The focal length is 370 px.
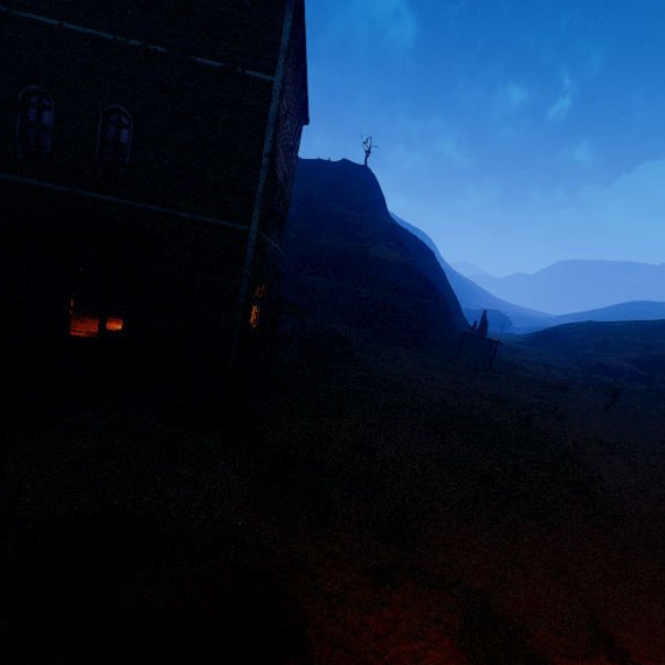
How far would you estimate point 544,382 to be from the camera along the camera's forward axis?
2601 cm

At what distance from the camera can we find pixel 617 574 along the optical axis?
659cm

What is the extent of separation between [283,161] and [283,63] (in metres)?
3.66

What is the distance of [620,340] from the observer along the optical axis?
45691mm

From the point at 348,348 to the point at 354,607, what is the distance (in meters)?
15.0

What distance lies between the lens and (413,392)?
16194 mm

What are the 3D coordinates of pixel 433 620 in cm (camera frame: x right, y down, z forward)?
(135, 385, 493)

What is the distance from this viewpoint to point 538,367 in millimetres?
34108

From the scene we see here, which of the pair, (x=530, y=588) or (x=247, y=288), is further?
(x=247, y=288)

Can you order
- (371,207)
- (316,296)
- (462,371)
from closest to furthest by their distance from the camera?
(462,371)
(316,296)
(371,207)

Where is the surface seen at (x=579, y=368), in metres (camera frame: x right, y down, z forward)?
(25.31, 3.69, 37.54)

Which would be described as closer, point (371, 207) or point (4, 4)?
point (4, 4)

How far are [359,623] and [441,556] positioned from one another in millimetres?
2131

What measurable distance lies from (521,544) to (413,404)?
24.4ft

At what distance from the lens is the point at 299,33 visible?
440 inches

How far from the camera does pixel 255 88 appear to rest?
1027cm

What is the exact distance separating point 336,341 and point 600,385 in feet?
80.2

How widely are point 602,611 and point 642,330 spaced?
59.1 m

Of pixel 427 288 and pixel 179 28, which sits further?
pixel 427 288

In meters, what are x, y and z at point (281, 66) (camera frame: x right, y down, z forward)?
(-1.37, -7.17, 10.20)

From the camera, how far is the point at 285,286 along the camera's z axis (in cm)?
2950

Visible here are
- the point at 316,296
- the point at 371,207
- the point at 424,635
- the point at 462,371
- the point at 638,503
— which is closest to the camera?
the point at 424,635

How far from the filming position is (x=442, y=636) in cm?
468
